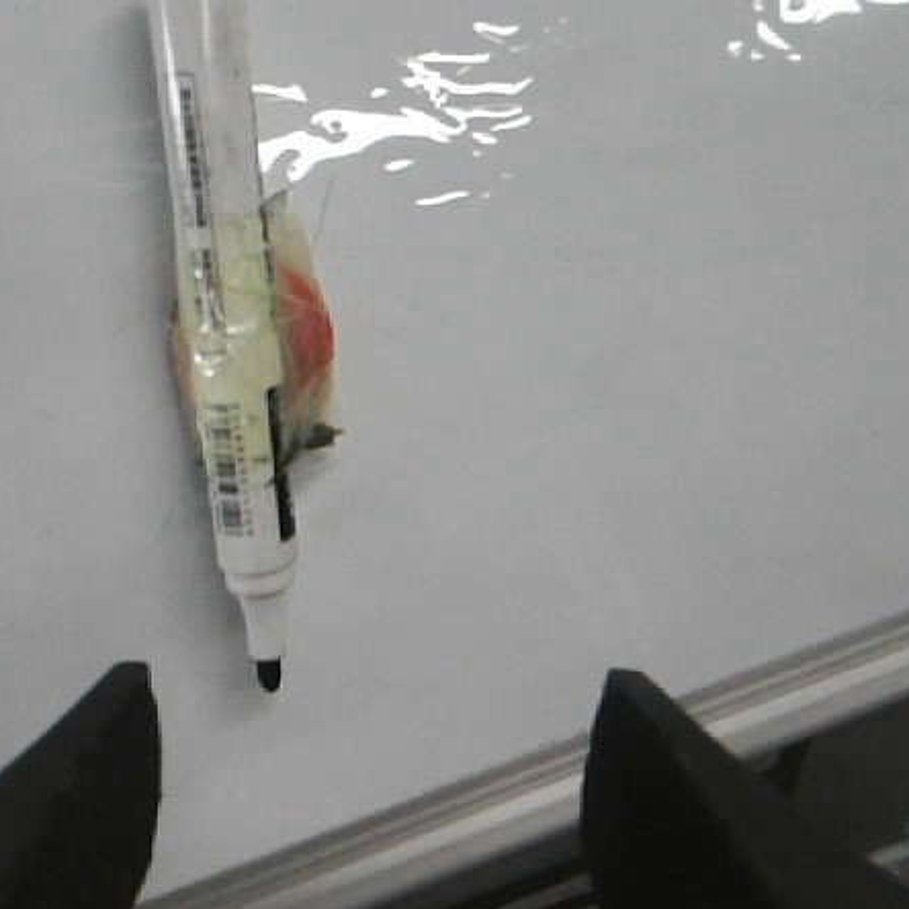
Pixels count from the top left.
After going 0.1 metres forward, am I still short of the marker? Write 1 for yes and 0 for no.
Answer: 0
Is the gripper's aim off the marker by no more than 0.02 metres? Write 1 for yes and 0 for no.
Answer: 0
